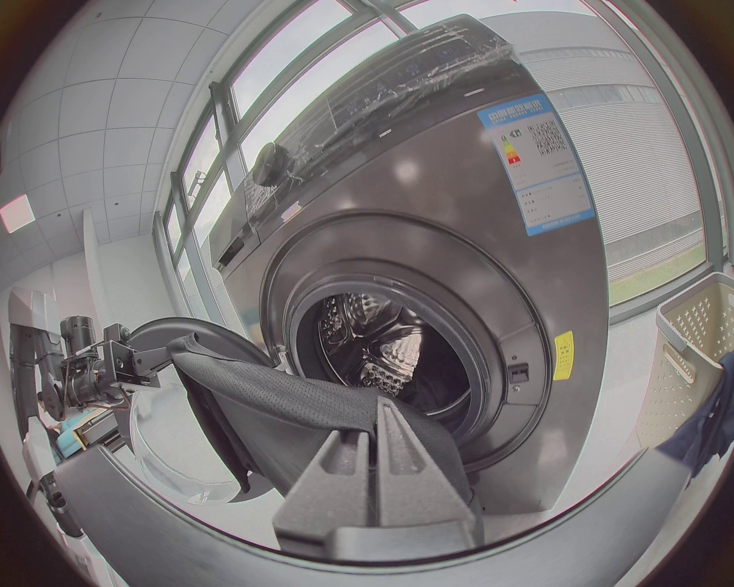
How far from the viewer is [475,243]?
6.09 inches

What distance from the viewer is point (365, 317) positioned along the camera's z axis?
62.1 cm

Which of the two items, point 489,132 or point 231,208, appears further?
point 231,208

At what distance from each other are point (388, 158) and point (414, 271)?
0.112m

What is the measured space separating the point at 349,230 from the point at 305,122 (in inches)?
5.78

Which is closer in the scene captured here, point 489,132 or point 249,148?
point 489,132

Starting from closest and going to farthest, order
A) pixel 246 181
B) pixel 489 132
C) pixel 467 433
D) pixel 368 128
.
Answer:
pixel 489 132
pixel 368 128
pixel 467 433
pixel 246 181

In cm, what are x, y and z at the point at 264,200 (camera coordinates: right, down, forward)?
(-14.0, -12.6, 23.6)

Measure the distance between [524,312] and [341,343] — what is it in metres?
0.557

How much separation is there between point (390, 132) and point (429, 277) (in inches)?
5.64

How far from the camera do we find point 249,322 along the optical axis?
0.383 m

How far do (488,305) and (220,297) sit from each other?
2633 millimetres

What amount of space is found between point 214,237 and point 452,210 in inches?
17.85

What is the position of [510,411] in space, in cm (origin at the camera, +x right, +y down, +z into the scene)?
(17.0, 14.2, 18.4)

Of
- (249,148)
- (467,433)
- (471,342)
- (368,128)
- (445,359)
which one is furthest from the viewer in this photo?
(249,148)

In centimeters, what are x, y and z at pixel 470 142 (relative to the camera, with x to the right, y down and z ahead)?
(8.3, -12.2, 12.6)

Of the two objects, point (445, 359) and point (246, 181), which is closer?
point (246, 181)

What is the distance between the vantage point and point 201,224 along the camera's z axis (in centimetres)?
186.9

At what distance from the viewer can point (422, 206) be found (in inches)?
6.48

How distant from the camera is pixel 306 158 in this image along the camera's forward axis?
0.189 meters

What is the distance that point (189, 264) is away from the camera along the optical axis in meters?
2.046

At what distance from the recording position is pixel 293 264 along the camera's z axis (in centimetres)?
27.0

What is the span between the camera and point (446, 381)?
1.382ft
